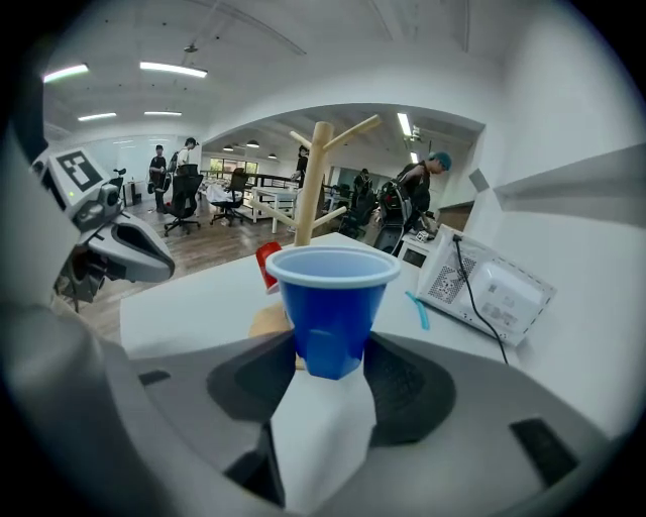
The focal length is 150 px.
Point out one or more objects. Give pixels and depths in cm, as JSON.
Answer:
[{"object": "tree", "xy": [312, 187], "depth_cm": 16.5}, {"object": "blue cup", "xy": [329, 304], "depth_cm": 7.3}]

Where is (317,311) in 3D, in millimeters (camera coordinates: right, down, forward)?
(-6, 29, 76)

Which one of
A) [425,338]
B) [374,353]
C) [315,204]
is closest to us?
[374,353]

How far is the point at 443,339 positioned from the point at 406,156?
546.0 centimetres

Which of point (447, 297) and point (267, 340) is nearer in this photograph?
point (267, 340)

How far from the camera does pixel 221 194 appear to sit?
2377mm

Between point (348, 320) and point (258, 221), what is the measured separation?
138.13 inches

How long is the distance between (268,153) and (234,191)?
2815 mm

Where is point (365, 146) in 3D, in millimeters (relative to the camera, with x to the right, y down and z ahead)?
(1204, -3491, 4228)

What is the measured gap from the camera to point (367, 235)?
158.99 inches

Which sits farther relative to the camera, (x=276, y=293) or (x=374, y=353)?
(x=276, y=293)

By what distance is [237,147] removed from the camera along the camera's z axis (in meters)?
4.06

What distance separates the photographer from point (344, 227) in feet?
11.50

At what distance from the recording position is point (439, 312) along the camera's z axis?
42.5cm

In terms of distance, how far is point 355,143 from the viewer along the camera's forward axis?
4.22 m

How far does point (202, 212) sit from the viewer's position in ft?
9.52

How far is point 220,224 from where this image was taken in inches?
100.78

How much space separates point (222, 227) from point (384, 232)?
107.04 inches
